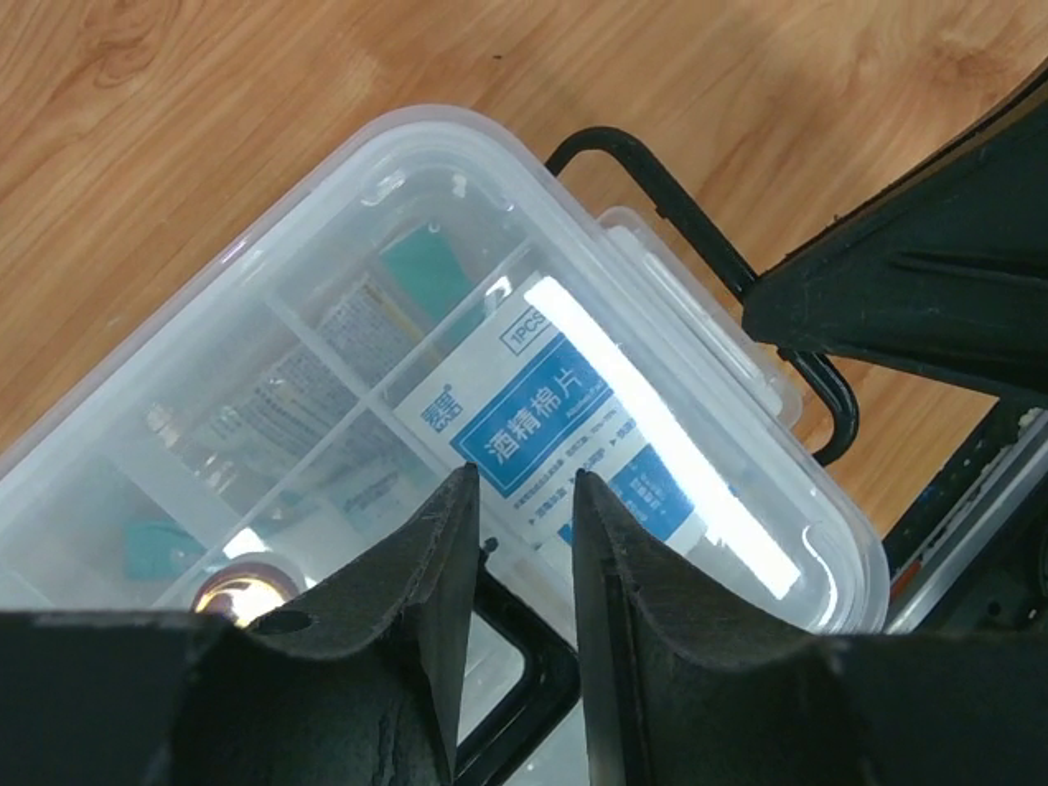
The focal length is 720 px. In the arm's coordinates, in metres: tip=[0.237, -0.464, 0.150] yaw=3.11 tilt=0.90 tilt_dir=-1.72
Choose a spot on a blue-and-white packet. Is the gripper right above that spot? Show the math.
Blue-and-white packet: pixel (544, 412)
Spot straight below the gripper: (510, 475)
Error right in the image ≈ 0.008 m
Error up in the image ≈ 0.015 m
Image right, in the arm's axes = (cos(yaw), sin(yaw)) = (cos(3.11), sin(3.11)) = (-1.000, 0.032)
Image up, in the arm's axes = (-sin(yaw), cos(yaw)) = (-0.032, -1.000)
Move = error right × image right + error up × image up = 0.008 × (-1.000, 0.032) + 0.015 × (-0.032, -1.000) = (-0.008, -0.015) m
Target = tip + move = (0.237, -0.464) + (-0.008, -0.015) = (0.229, -0.479) m
Distance to move = √((-0.008)² + (-0.015)²) = 0.017 m
Lined up (within 0.02 m)? 0.017 < 0.02, so yes
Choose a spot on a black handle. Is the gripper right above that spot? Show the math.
Black handle: pixel (536, 666)
Spot straight below the gripper: (510, 475)
Error right in the image ≈ 0.004 m
Error up in the image ≈ -0.042 m
Image right, in the arm's axes = (cos(yaw), sin(yaw)) = (cos(3.11), sin(3.11)) = (-1.000, 0.032)
Image up, in the arm's axes = (-sin(yaw), cos(yaw)) = (-0.032, -1.000)
Move = error right × image right + error up × image up = 0.004 × (-1.000, 0.032) + (-0.042) × (-0.032, -1.000) = (-0.003, 0.042) m
Target = tip + move = (0.237, -0.464) + (-0.003, 0.042) = (0.234, -0.422) m
Distance to move = √((-0.003)² + 0.042²) = 0.042 m
Lined up (within 0.02 m)? 0.042 ≥ 0.02, so no
